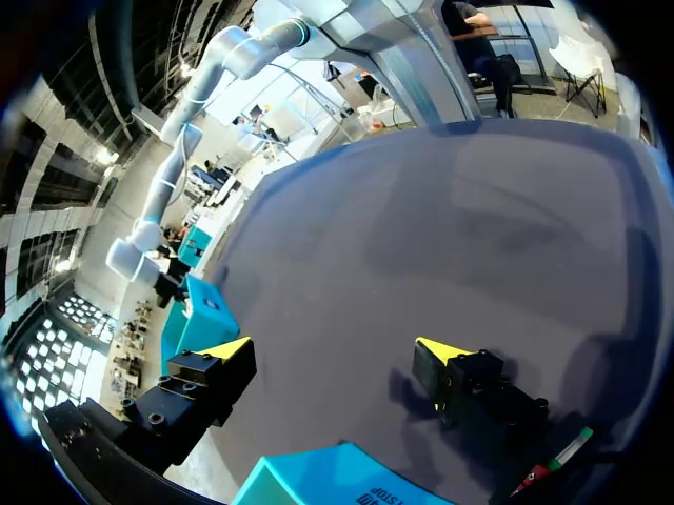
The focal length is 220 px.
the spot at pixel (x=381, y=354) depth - 27.4 cm.
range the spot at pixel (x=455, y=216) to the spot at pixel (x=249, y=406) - 53.2 cm.
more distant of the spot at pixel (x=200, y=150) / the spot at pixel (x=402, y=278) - The spot at pixel (x=200, y=150).
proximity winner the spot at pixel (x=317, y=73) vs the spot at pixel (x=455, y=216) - The spot at pixel (x=455, y=216).
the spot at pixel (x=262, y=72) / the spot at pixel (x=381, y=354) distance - 230.5 cm.
